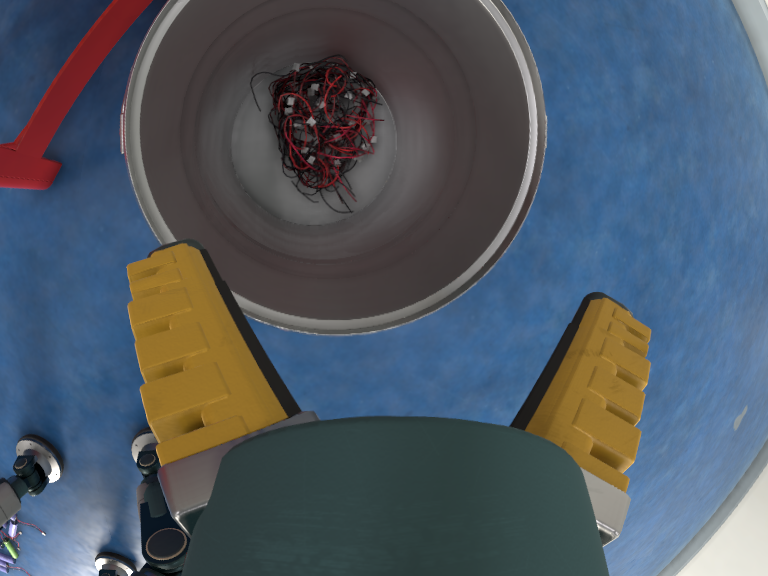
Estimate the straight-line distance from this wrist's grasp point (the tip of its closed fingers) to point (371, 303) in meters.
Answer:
0.168

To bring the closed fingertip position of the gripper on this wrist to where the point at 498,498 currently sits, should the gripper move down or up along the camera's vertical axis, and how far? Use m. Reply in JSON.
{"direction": "down", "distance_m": 0.017}

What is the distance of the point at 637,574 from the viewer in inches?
54.27

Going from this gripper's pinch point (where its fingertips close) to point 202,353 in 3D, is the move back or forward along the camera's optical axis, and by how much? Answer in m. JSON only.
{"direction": "back", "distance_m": 0.048}

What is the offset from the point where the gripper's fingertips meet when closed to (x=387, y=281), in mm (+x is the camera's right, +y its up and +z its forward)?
(-1, 11, 192)

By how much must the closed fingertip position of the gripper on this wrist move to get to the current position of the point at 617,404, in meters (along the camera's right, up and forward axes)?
(0.047, -0.020, -0.046)

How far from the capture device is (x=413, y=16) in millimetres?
278

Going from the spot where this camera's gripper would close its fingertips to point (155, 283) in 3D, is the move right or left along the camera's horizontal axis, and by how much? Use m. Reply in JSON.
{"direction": "left", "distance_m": 0.059}

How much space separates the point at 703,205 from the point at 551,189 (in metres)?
0.481

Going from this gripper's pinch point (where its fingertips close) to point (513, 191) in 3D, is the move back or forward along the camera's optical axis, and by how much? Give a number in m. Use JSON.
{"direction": "forward", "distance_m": 0.158}

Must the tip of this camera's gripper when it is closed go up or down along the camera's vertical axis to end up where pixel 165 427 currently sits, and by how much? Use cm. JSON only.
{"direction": "down", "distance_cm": 1.8}

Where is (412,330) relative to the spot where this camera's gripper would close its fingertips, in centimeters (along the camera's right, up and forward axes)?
(3.7, -5.5, 44.6)

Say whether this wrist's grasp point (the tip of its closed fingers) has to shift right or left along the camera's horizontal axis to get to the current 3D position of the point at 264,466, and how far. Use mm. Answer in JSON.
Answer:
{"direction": "left", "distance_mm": 18}

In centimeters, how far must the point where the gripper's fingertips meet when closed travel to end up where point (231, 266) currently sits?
18.6

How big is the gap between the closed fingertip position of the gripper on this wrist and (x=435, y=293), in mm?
162

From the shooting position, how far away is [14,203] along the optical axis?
358mm

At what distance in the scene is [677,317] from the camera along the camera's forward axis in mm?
746

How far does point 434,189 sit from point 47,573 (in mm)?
1186

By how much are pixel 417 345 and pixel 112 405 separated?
1.555 ft

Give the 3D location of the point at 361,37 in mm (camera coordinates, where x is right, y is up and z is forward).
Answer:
(-23, 252, 342)
